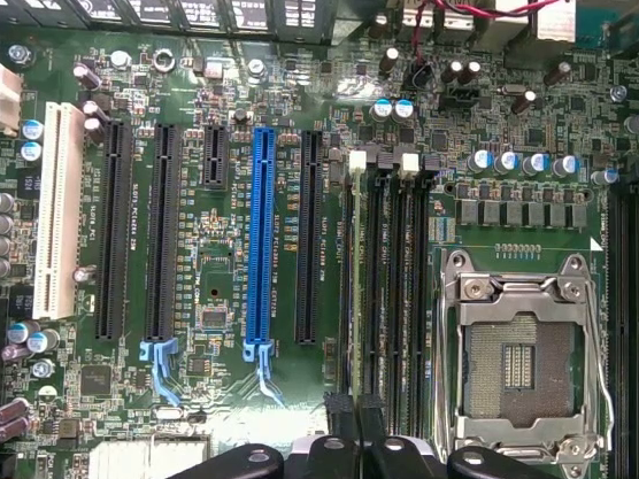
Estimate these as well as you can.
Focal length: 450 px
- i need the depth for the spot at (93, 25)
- It's roughly 0.197 metres from the lens.
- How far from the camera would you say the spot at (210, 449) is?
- It's roughly 0.192 metres from the lens.
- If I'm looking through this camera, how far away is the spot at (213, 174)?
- It's about 0.195 metres away.
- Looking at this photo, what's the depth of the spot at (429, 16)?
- It's 0.192 metres away.
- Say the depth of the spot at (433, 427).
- 0.197 metres, roughly.
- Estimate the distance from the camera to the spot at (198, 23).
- I'd say 0.193 metres.
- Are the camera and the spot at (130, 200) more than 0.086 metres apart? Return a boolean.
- true
